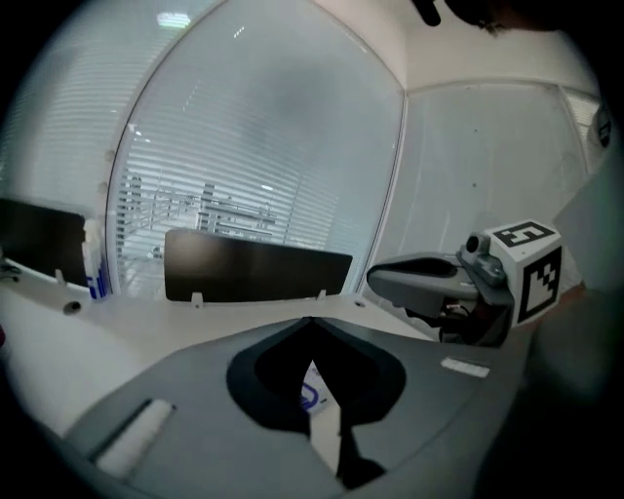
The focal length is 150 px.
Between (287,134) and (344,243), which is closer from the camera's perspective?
(287,134)

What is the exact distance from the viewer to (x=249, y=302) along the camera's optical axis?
0.519 metres

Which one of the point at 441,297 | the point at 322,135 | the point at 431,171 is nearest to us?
the point at 441,297

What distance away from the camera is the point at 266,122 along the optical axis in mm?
387

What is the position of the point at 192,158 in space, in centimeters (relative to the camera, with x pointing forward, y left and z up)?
(31.2, 34.2, 25.7)

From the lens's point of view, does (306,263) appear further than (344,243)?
No

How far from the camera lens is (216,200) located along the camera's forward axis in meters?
0.390

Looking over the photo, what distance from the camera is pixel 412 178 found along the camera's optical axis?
2.467 ft

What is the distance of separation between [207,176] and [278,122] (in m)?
0.297

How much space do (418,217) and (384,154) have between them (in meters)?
0.426

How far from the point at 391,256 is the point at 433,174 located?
1.809 ft

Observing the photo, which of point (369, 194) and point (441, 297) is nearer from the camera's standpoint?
point (441, 297)

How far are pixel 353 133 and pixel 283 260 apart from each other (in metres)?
0.668

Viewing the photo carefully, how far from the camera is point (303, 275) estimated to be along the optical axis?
2.056ft

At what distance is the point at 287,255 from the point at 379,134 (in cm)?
84.7

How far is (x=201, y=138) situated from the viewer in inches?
12.01

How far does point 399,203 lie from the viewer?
0.821m

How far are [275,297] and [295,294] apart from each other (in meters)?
0.097

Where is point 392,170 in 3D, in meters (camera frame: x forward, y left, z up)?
(0.822, -0.520, 0.507)

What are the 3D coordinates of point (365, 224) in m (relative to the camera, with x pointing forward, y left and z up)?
(0.806, -0.301, 0.133)

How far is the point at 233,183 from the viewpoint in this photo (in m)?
0.403

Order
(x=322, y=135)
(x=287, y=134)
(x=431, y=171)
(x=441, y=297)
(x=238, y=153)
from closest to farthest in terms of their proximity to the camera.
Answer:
(x=441, y=297)
(x=238, y=153)
(x=287, y=134)
(x=322, y=135)
(x=431, y=171)

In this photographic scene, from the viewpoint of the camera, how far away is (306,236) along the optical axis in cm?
60.4
